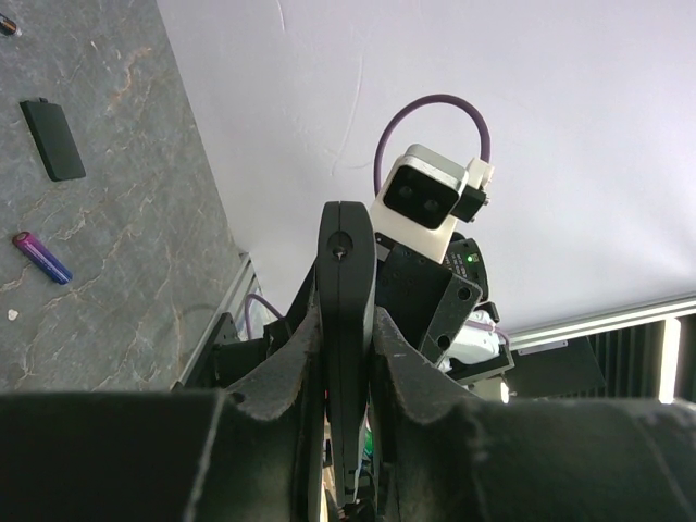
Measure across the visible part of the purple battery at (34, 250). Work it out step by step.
Physical size ~ 4.3 cm
Edge pixels: (18, 234), (66, 282)
Size in the image = sqrt((66 - 18)**2 + (282 - 234)**2) = 68 px
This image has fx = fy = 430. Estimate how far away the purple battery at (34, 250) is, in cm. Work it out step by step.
Distance = focal length * physical size / size in the image = 430 * 4.3 / 68 = 27.2 cm
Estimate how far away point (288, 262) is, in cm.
79.7
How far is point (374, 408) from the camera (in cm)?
10.4
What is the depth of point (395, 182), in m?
0.268
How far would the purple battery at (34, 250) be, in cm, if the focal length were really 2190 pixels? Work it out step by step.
Distance = focal length * physical size / size in the image = 2190 * 4.3 / 68 = 138.5 cm
